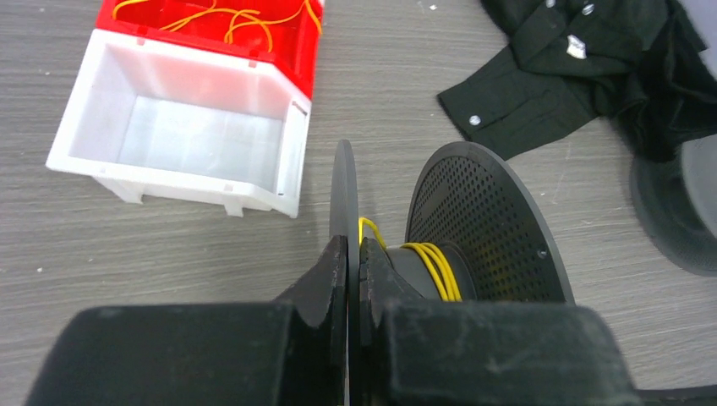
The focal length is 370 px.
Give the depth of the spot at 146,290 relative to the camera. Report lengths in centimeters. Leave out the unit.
31.5
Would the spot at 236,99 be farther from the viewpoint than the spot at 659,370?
No.
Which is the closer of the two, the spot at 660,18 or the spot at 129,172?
spot at 129,172
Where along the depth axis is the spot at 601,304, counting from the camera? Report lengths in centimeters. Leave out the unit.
42.0
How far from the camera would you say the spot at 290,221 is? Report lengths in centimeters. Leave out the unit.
36.2
